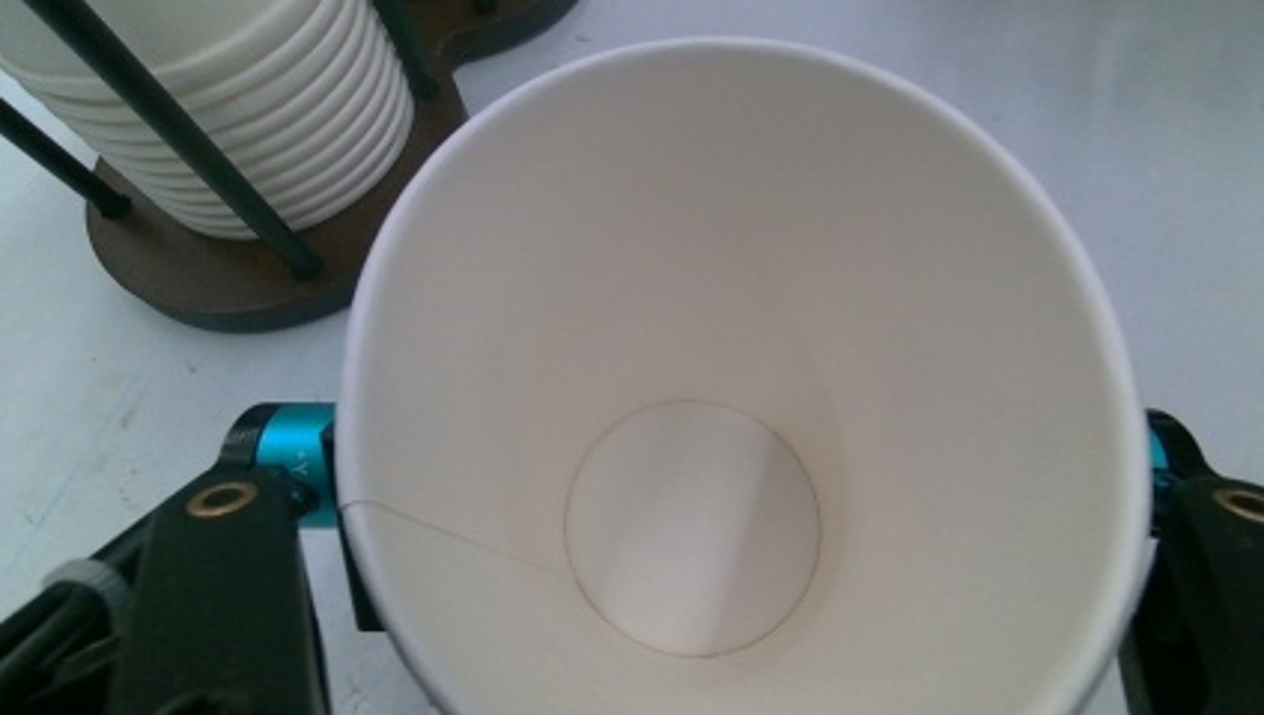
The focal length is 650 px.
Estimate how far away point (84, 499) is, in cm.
15.4
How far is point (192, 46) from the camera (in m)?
0.12
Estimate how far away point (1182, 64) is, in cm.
18.9
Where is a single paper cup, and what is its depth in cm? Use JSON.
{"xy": [731, 388], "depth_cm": 11.9}
